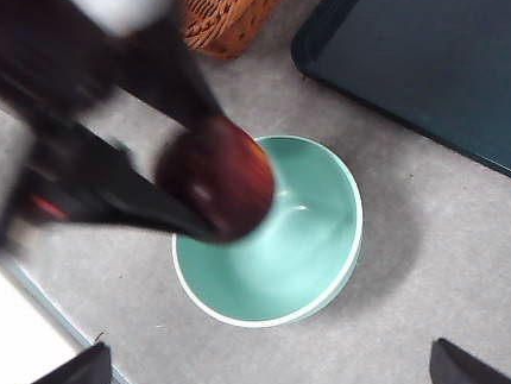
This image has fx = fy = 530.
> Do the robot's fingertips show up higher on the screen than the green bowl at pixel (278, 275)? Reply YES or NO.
NO
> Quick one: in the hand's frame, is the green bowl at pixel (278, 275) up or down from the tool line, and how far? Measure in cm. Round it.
down by 9
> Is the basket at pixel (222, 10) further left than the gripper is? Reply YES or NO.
YES
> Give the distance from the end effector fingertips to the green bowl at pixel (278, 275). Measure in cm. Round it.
23
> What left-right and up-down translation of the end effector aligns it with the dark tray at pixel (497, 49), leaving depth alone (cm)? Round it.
right by 15 / up by 5
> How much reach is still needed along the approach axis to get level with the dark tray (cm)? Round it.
27
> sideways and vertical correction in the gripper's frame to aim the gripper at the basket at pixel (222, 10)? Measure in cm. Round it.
left by 3 / up by 8
